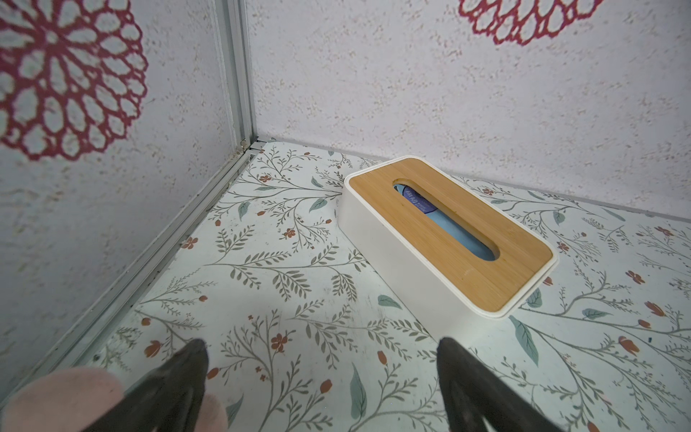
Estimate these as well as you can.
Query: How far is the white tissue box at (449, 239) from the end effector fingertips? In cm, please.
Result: Approximately 15 centimeters
